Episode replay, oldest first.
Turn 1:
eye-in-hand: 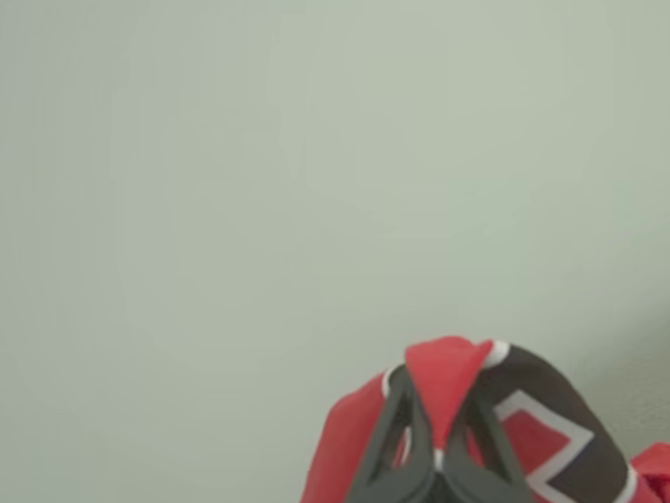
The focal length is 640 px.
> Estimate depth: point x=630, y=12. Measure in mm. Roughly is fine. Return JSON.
{"result_mm": 895}
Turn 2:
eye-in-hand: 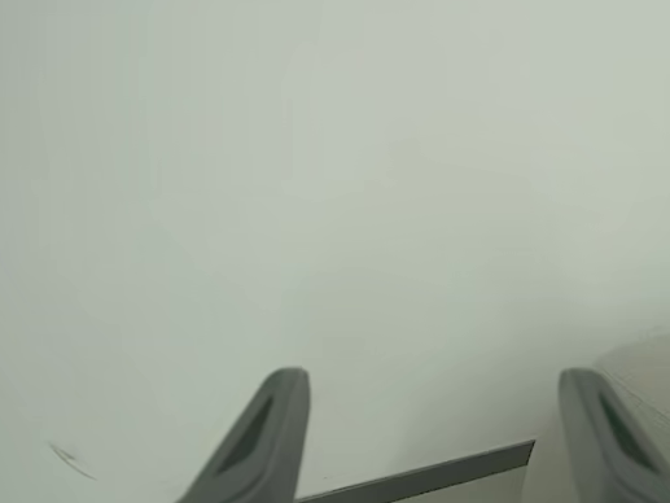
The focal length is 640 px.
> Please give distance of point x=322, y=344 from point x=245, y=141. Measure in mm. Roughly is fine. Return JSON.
{"result_mm": 243}
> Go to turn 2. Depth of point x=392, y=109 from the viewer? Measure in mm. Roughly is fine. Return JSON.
{"result_mm": 688}
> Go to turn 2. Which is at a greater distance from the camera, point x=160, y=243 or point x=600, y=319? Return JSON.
{"result": "point x=600, y=319"}
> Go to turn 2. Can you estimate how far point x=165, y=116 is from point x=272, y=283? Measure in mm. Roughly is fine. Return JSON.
{"result_mm": 195}
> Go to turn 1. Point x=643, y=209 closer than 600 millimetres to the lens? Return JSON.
{"result": false}
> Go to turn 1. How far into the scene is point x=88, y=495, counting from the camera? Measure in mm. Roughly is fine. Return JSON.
{"result_mm": 635}
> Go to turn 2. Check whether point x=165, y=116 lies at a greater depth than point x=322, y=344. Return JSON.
{"result": false}
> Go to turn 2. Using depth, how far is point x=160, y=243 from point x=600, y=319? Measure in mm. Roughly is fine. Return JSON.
{"result_mm": 620}
